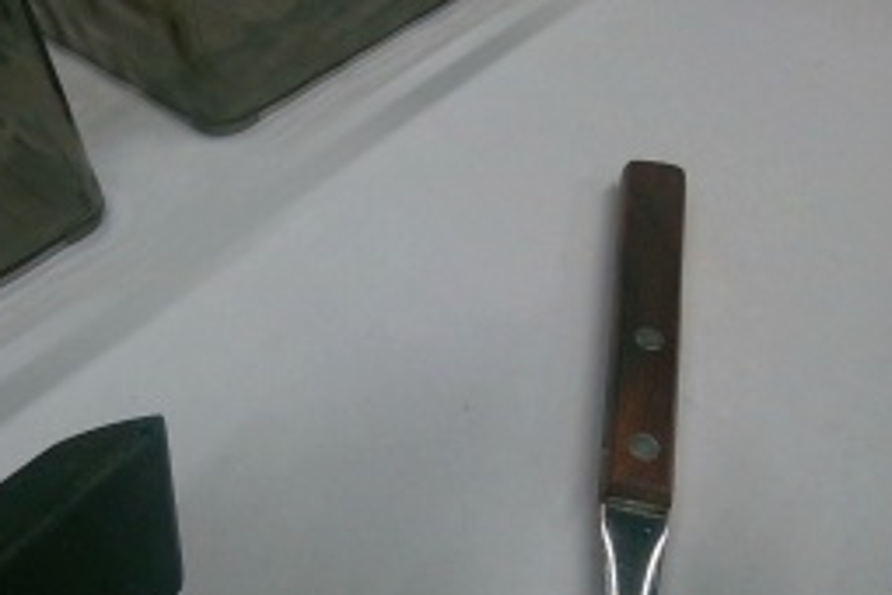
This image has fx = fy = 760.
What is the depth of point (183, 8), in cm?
17.6
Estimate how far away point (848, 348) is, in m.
0.173
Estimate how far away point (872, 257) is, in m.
0.191
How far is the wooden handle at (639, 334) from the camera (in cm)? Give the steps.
True size ≈ 1.3 cm
Opposite edges: (616, 333), (675, 337)
Size in pixels = √((675 - 616)² + (337 - 333)²) = 59 px
Distance = focal length × true size / size in pixels = 760 × 1.3 / 59 = 16.7 cm
